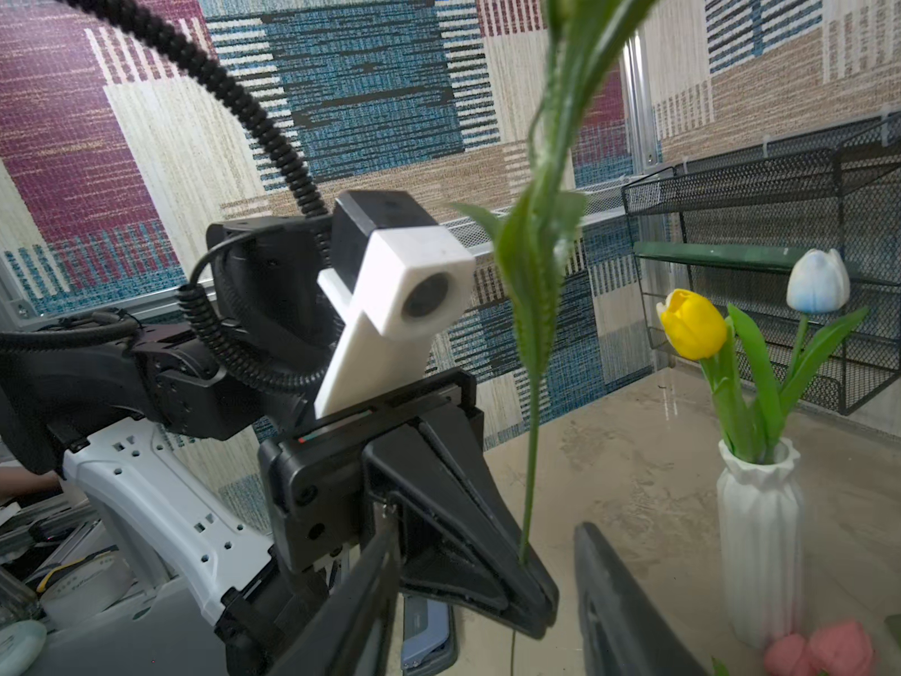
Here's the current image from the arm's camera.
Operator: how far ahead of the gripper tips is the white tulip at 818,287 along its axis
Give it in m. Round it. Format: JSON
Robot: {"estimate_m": 0.19}
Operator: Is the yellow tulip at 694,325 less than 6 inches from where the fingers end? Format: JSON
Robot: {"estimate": false}
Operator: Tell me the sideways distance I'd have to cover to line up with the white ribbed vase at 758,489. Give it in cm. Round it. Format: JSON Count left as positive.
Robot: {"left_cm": -21}
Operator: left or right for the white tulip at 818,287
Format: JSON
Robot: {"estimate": "right"}
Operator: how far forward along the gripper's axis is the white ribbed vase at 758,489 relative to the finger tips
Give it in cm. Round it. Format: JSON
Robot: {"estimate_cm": 15}
